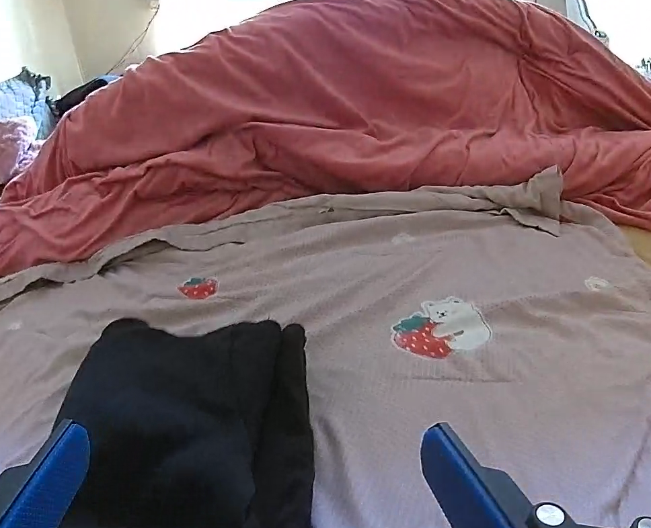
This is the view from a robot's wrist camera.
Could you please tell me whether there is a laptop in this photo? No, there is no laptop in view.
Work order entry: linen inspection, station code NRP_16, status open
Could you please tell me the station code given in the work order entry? NRP_16
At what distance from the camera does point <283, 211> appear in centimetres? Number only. 63.0
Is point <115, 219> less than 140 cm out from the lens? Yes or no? Yes.
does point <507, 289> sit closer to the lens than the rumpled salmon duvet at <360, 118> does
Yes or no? Yes.
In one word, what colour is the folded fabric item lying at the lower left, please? Black
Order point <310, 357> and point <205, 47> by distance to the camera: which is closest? point <310, 357>
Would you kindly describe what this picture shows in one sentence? A folded black fabric item lies on a pale sheet with strawberry and bear designs, with a rumpled coral-red cover behind it and two blue gripper fingers at the bottom edge.
